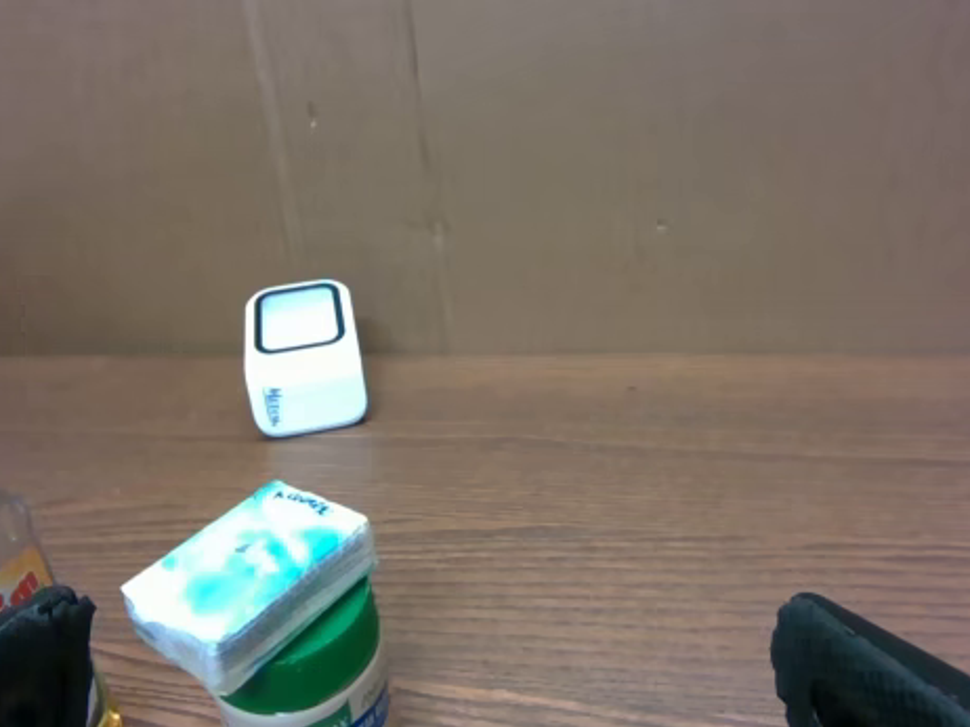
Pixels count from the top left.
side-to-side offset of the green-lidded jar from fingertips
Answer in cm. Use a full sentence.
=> Relative to the jaws, the side-to-side position of the green-lidded jar is 4.9 cm left.
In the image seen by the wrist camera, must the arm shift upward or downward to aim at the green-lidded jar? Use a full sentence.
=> In the camera picture, the jaws need to travel toward the green-lidded jar by going down.
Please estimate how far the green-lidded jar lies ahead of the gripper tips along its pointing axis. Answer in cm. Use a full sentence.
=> Counting only the direction the gripper points, the green-lidded jar is ahead of the jaw tips by 9.2 cm.
